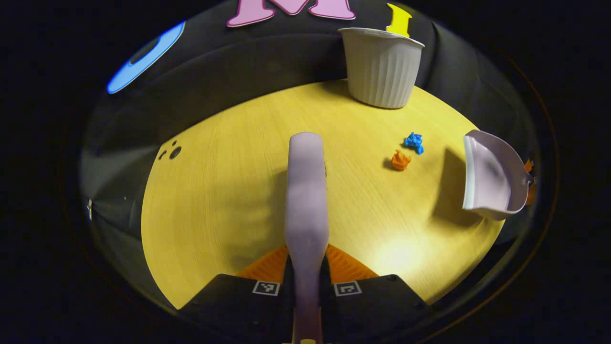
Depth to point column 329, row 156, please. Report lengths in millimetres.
About 233 millimetres.
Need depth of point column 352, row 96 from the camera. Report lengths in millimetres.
Approximately 337 millimetres.
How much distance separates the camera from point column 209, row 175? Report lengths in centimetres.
24.3 centimetres from the camera.
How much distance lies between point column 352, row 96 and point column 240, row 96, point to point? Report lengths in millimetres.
It's about 315 millimetres.
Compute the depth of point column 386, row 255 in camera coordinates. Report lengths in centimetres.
Roughly 13.9 centimetres.
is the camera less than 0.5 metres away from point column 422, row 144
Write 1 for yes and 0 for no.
1
